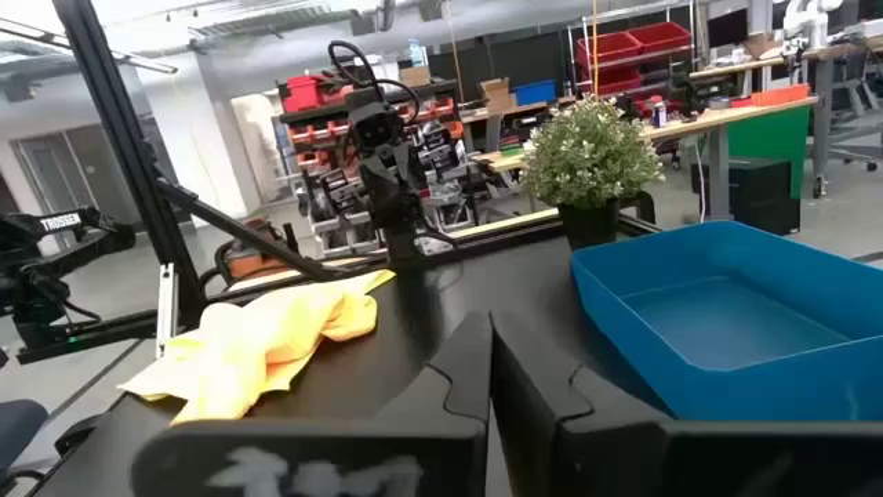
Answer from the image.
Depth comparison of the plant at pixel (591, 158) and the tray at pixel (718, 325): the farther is the plant.
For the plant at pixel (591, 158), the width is 0.165 m.
